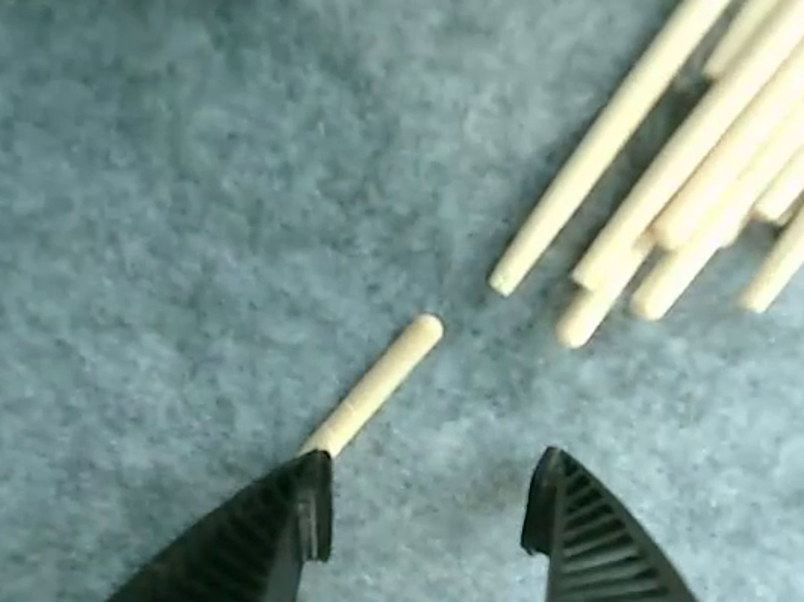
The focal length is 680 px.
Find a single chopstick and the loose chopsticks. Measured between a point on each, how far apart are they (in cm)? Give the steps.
Single chopstick: pixel (382, 383), depth: about 12.3 cm
Loose chopsticks: pixel (683, 198), depth: about 11.3 cm
Offset across the image: about 5.9 cm
Depth offset = 12.3 - 11.3 = 1.0 cm
Distance = sqrt(offset across the image^2 + depth offset^2) = sqrt(5.9^2 + 1.0^2) = 6.0 cm
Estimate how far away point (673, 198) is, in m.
0.115
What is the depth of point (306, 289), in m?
0.120
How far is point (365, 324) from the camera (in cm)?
12.2
